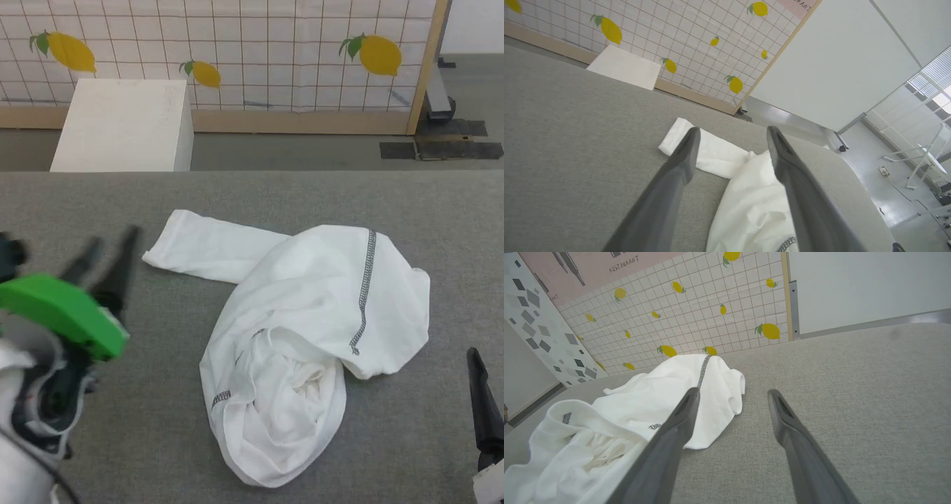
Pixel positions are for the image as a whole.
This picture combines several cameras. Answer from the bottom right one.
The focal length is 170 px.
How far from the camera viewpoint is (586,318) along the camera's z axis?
976mm

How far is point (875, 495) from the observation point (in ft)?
0.403

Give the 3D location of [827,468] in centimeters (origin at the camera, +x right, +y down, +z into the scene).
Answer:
(3.6, 3.3, 6.1)

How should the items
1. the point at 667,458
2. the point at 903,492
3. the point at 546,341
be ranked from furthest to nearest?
the point at 546,341, the point at 903,492, the point at 667,458

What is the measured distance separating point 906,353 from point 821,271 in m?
0.762

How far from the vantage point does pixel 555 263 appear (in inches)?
32.01

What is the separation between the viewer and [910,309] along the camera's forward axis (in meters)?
0.838

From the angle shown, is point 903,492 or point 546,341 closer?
point 903,492

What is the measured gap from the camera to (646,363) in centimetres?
108.8

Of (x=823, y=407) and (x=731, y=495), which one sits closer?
(x=731, y=495)

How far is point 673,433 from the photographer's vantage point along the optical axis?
0.075 m

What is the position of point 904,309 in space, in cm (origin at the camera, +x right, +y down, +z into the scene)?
(91.2, -34.7, 84.2)

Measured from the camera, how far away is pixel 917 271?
0.742m

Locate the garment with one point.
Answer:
(644, 402)

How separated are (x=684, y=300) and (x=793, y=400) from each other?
2.574 feet

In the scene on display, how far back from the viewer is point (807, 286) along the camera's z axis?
0.861 meters

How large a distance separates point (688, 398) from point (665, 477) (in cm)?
4.1

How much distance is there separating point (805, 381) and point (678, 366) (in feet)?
0.649
